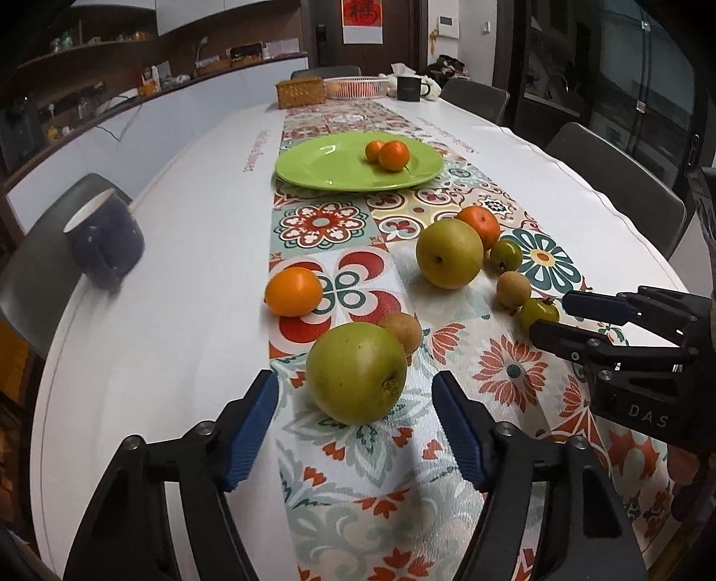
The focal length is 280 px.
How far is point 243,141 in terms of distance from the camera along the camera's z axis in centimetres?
48.9

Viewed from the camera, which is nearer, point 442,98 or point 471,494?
point 471,494

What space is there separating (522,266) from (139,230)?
0.404m

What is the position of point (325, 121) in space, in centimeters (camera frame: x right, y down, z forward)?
(-7.0, -42.5, 53.9)

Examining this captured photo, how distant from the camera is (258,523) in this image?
10.1 centimetres

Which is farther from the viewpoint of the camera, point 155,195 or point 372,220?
point 155,195

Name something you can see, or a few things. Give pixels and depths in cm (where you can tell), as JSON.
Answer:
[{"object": "dark blue mug", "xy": [105, 242]}, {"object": "white basket", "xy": [356, 87], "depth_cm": 74.0}, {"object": "green apple", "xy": [357, 373], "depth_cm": 11.1}, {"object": "wicker box", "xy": [300, 92], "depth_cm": 69.2}, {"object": "green plate", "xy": [313, 174], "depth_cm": 31.5}]

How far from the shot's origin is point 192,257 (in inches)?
9.24

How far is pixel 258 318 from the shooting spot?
18.5 cm

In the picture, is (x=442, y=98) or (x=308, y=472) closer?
(x=308, y=472)

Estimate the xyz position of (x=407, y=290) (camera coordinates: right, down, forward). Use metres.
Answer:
(0.038, -0.010, 0.197)

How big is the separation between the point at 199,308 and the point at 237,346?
0.056 m

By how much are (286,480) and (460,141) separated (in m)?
0.574

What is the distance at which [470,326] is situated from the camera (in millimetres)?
175

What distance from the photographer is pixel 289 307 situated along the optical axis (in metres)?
0.168

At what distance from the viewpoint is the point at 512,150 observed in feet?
1.435

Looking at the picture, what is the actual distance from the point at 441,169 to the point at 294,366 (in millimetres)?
274

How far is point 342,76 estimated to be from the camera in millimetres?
1017
